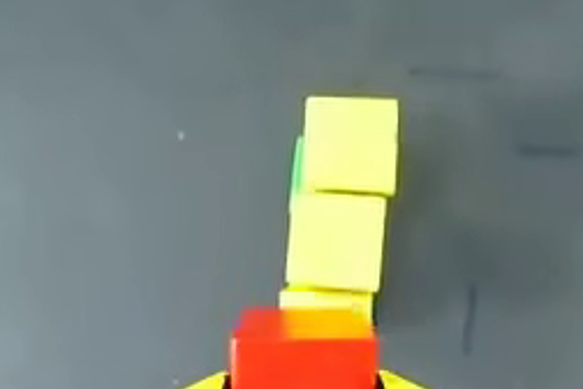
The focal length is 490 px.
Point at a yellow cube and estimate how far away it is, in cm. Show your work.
Location: (334, 253)
Opposite edges: (290, 238), (382, 245)
Size in pixels = sqrt((382 - 290)^2 + (245 - 238)^2) = 92 px
Actual size: about 3.0 cm
Depth = focal length * actual size / size in pixels = 490 * 3.0 / 92 = 16.0 cm
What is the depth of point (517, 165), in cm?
23.3
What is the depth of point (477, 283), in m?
0.234
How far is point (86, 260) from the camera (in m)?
0.266
